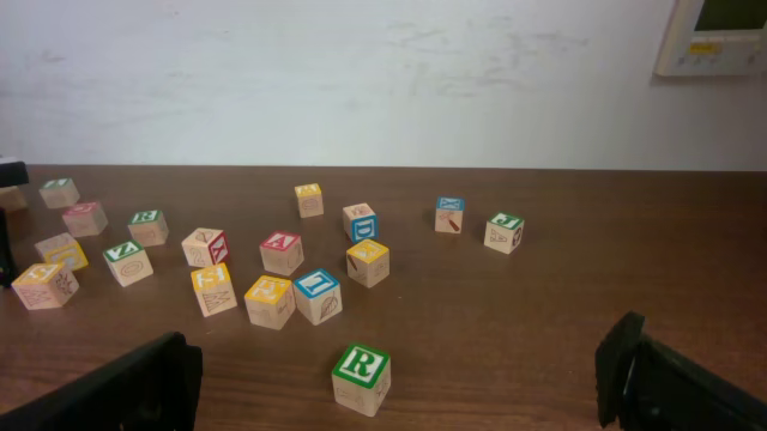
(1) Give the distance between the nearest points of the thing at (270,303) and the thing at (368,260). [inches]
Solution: 2.4
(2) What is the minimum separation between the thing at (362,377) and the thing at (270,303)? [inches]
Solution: 3.1
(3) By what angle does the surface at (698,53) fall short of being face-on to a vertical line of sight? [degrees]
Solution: 87
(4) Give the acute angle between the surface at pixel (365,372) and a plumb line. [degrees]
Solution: 88
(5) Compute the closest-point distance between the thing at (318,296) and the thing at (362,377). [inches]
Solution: 2.5
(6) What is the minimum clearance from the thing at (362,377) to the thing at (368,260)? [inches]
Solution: 3.9
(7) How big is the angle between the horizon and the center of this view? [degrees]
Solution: 30
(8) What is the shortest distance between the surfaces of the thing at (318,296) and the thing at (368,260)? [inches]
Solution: 1.3
